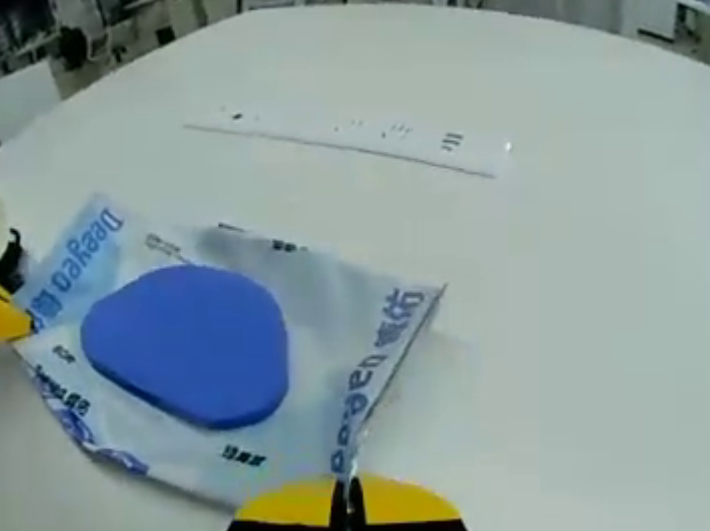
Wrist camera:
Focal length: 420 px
Question: Checking: how far is the surface at (554, 191) from my camera right now?
Answer: It's roughly 9.5 in from the lens.

Question: The surface at (386, 325) or the surface at (75, 17), farther from camera?
Answer: The surface at (75, 17) is more distant.

Question: How far is the surface at (580, 159) from me, looking through this camera?
Answer: 10.5 in, roughly.

Question: How far does the surface at (297, 189) lie from the point of view of this shot?
Answer: About 10.4 in.

Question: Is it the case that the surface at (510, 19) lies farther from the camera than the surface at (422, 39)?
Answer: yes

Question: How distant is the surface at (554, 191) from the surface at (422, 39)?
Answer: ~15.0 in

